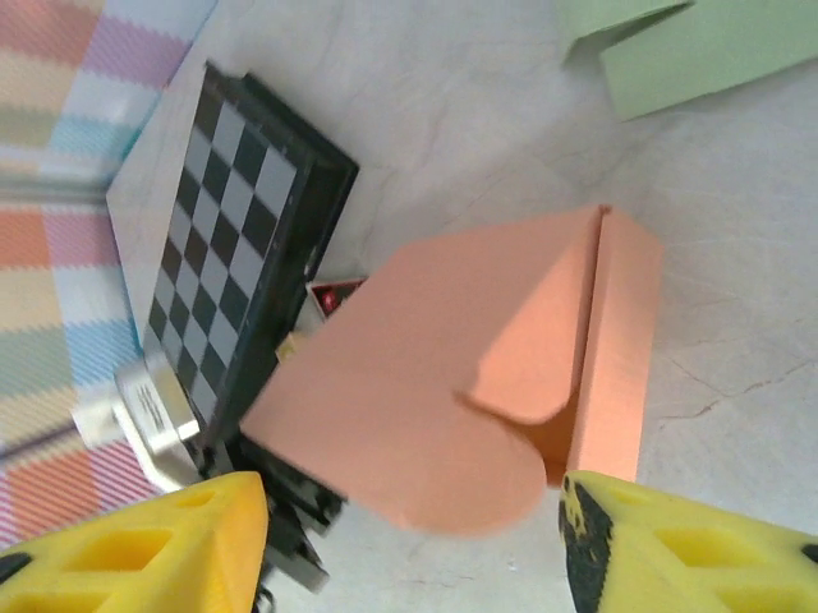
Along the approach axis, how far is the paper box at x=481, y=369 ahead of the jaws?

6.1 centimetres from the fingertips.

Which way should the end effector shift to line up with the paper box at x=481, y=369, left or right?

Right!

